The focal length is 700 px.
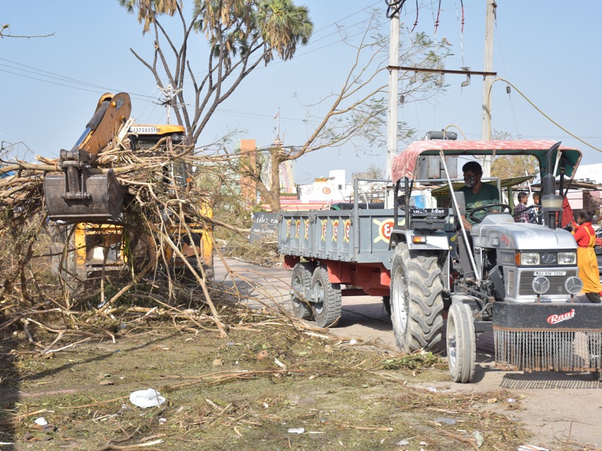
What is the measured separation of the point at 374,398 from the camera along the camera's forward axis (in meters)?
6.16

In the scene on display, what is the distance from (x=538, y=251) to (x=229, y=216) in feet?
18.1

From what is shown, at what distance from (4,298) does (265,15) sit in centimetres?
2114

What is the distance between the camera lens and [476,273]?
7.14 meters

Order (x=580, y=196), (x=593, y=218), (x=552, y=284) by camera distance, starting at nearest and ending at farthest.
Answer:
(x=552, y=284)
(x=593, y=218)
(x=580, y=196)

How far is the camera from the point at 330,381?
6.79 metres

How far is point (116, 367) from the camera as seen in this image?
7.47m

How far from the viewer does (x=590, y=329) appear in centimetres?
607

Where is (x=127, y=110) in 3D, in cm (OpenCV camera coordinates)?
(-241, -160, 975)

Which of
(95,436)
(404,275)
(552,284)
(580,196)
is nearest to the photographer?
(95,436)

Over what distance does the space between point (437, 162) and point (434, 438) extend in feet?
11.5

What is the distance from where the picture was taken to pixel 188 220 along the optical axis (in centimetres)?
946

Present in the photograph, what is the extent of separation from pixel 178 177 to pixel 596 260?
6.37 m

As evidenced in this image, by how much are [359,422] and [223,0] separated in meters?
25.3

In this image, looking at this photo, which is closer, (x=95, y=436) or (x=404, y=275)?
(x=95, y=436)

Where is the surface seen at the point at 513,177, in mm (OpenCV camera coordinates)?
(2389, -536, 7886)

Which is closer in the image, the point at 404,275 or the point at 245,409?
the point at 245,409

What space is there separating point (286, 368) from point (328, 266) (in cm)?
306

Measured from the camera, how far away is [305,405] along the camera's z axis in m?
5.96

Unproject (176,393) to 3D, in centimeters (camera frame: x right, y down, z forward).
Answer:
(-113, 153, 634)

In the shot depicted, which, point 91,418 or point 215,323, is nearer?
point 91,418

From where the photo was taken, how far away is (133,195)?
29.0ft

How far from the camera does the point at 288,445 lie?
493 cm
